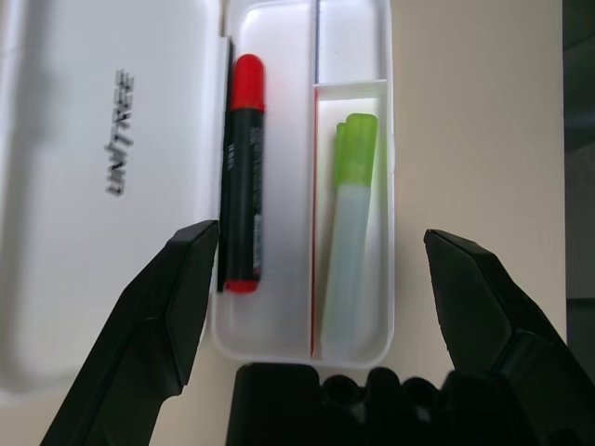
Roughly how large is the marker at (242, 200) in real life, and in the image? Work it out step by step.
Real span ≈ 12.3 cm
Endpoints: (241, 293), (245, 55)
Span in the image = sqrt((245 - 241)^2 + (293 - 55)^2) = 238 px
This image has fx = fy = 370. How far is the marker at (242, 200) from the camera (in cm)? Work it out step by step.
Distance from the camera = focal length * real span / span in the image = 370 * 12.3 / 238 = 19.1 cm
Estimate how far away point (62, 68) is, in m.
0.134
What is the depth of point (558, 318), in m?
0.164
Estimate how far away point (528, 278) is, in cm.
16.8
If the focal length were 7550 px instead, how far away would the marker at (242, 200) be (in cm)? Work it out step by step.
Distance from the camera = focal length * real span / span in the image = 7550 * 12.3 / 238 = 390.2 cm
